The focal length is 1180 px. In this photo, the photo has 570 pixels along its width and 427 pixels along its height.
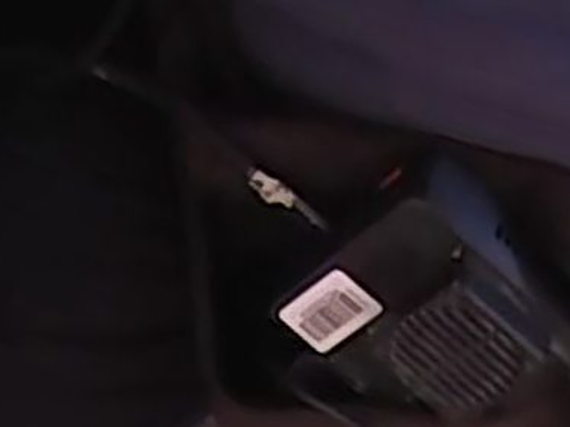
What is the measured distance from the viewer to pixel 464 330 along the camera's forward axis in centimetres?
35.7

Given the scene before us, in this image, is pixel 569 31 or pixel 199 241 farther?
pixel 199 241

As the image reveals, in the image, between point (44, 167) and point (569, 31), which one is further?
point (44, 167)

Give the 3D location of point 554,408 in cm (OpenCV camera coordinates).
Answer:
(8.6, 6.2, 38.9)

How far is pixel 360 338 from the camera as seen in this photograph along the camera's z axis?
1.258ft

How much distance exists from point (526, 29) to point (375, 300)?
9.6cm

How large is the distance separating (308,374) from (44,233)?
0.345 feet

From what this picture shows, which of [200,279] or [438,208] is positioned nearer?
[438,208]

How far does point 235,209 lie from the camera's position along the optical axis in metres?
0.410

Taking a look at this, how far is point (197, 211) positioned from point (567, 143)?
127 mm

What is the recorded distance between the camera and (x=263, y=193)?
1.266 feet

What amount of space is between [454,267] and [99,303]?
0.138 metres

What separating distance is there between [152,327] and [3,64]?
11.1cm

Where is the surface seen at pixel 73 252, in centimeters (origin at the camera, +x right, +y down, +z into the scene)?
(-7.6, 1.4, 41.9)

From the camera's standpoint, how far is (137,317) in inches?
17.11

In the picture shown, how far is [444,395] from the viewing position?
1.224 ft

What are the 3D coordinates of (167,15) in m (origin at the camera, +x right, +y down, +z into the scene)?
(-0.040, -0.068, 0.399)

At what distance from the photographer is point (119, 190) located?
424 mm

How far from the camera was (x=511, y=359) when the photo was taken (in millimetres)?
358

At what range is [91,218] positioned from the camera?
0.421 metres

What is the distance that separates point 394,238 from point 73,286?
12.6 centimetres
